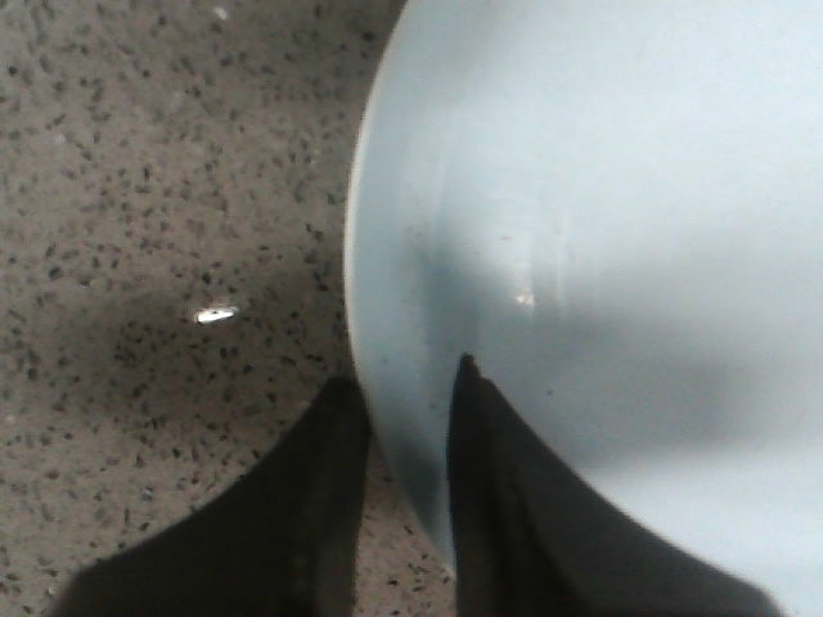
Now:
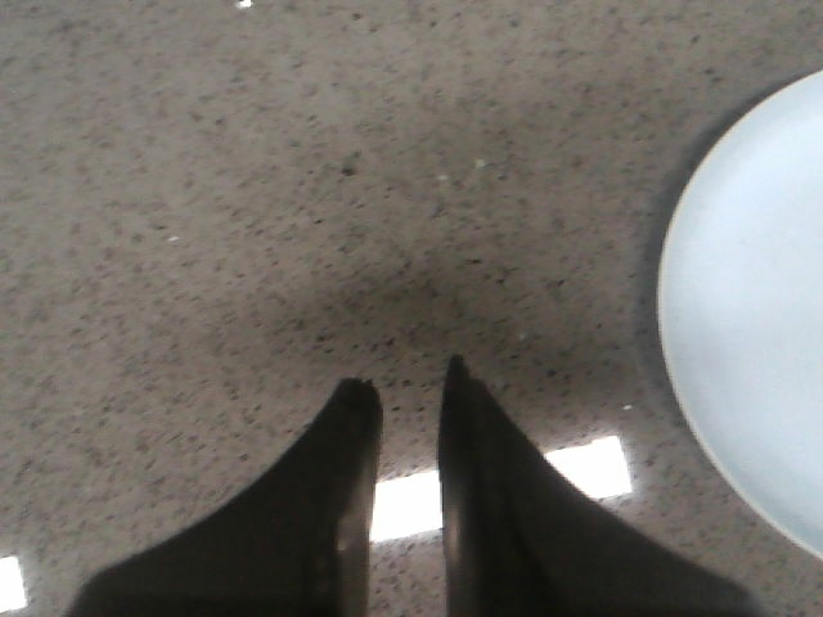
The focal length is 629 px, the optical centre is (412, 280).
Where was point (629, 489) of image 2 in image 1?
out of view
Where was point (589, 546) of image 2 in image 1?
on the gripper
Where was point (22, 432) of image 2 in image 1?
out of view
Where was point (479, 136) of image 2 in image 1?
out of view
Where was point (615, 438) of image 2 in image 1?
out of view
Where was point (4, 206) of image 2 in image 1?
out of view
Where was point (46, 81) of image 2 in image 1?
out of view
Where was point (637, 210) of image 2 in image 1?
out of view
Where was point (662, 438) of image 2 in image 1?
out of view
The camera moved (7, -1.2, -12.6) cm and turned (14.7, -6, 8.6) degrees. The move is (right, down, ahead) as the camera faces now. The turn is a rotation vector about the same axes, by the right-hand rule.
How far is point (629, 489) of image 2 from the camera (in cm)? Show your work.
Match in image 1: out of view, so can't triangulate
Depth by eye: about 23.0 cm
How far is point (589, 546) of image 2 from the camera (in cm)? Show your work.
Match in image 1: it moves with the camera, so can't triangulate
Depth by eye: about 6.8 cm
